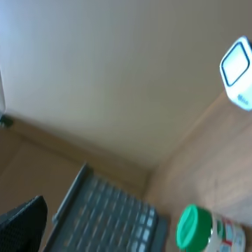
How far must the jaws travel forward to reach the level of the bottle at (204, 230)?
14.7 cm
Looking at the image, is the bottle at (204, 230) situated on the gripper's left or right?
right
